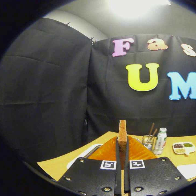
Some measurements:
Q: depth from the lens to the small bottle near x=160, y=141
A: 331 mm from the camera.
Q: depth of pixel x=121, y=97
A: 843 mm from the camera.
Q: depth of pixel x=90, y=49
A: 1068 mm from the camera.
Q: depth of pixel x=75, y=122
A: 948 mm from the camera.
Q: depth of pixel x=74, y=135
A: 920 mm from the camera.
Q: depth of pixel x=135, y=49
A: 827 mm from the camera.
